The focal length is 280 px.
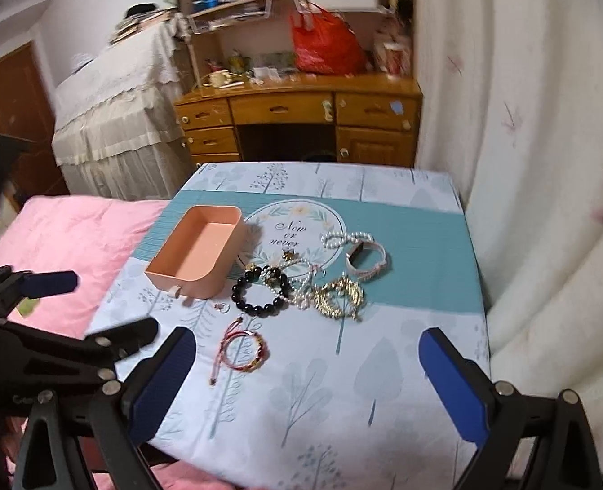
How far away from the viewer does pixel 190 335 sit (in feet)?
0.341

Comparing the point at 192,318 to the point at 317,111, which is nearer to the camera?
the point at 192,318

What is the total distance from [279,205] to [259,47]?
1370mm

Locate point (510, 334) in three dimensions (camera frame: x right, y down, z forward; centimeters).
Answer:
(25.9, 11.1, 25.6)

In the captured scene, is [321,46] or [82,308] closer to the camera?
[82,308]

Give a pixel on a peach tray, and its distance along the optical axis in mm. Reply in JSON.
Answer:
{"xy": [197, 251], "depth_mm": 487}

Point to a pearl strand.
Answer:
(345,238)

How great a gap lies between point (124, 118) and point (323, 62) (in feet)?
3.649

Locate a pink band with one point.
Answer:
(367, 261)

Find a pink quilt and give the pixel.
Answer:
(68, 237)

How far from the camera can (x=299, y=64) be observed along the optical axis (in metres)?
1.105

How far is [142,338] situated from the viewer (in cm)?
12.4

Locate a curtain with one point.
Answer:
[554,165]

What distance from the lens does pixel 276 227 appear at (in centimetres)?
50.9

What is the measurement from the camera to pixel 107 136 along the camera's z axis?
4.265 ft

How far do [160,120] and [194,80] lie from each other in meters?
0.328

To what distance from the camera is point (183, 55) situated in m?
1.165

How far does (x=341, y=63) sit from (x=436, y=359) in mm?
1265

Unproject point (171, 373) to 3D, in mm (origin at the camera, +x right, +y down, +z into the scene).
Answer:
(-48, 47, 85)

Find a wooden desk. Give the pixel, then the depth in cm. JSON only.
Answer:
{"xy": [302, 116], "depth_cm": 109.1}

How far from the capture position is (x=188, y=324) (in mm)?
383

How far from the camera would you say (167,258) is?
0.454 m

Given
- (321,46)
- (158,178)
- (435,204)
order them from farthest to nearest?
(158,178) > (321,46) > (435,204)
